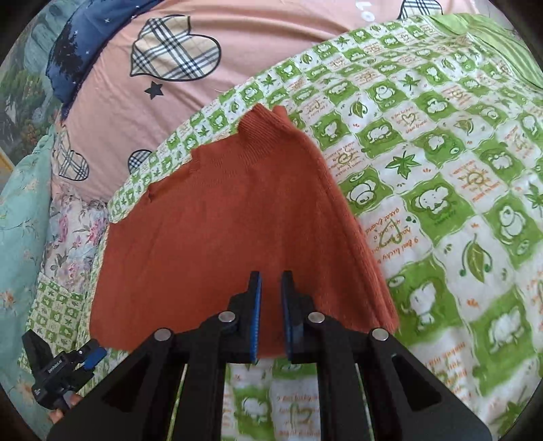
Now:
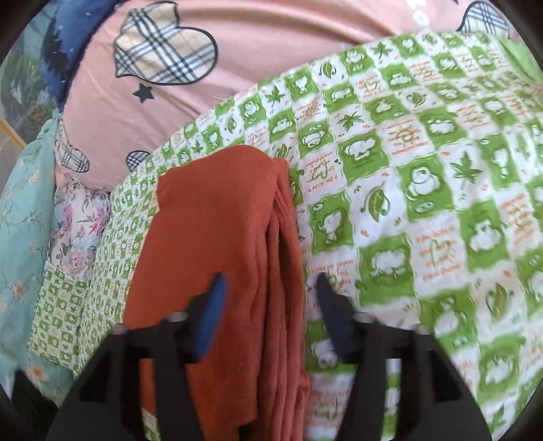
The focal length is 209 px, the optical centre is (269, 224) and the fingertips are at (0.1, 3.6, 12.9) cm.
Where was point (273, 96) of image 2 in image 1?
[267, 81]
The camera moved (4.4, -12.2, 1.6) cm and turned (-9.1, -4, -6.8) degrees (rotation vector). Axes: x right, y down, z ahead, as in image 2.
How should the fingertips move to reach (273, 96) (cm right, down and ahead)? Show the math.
Match in image 1: (267, 81)
Lens distortion: too large to triangulate
Estimated depth ≈ 24.6 cm
Right of the camera ≈ 0.5 cm
Down from the camera ≈ -17.4 cm
From the fingertips = (right, down, depth) - fingertips = (0.5, -17.4, 24.6) - (0.1, 3.6, 12.9) = (0.4, -21.0, 11.7) cm
Between the fingers? no
